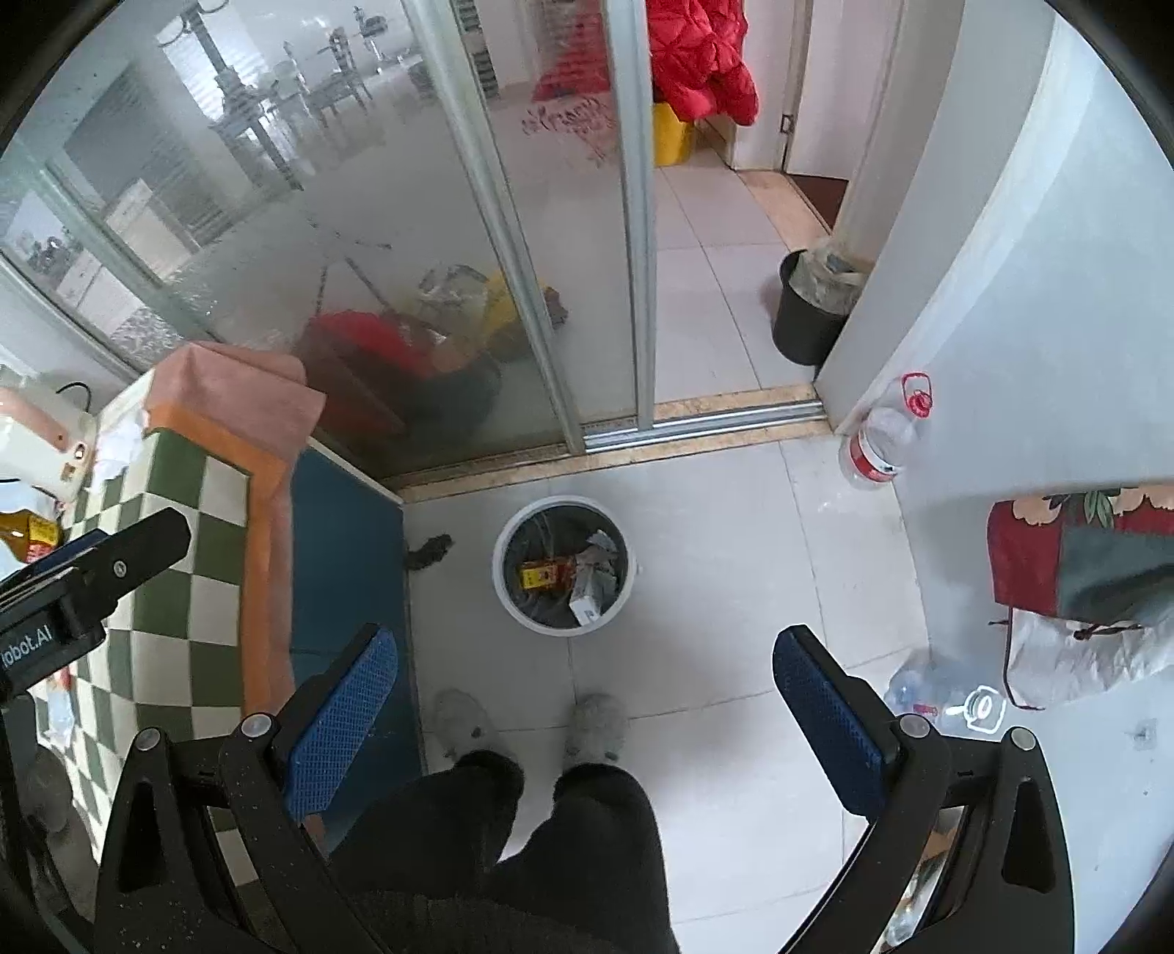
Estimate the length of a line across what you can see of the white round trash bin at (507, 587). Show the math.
Real size ≈ 25.4 cm
Edge pixels: (521, 510), (603, 626)
Size in pixels = √((603 - 521)² + (626 - 510)²) = 142 px
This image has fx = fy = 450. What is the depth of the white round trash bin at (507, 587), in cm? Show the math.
Depth = focal length · real size / size in pixels = 450 · 25.4 / 142 = 80.5 cm
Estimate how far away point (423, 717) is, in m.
0.94
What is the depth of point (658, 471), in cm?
109.8
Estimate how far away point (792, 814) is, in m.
0.79
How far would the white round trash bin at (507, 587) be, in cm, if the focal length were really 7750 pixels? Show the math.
Depth = focal length · real size / size in pixels = 7750 · 25.4 / 142 = 1386.3 cm
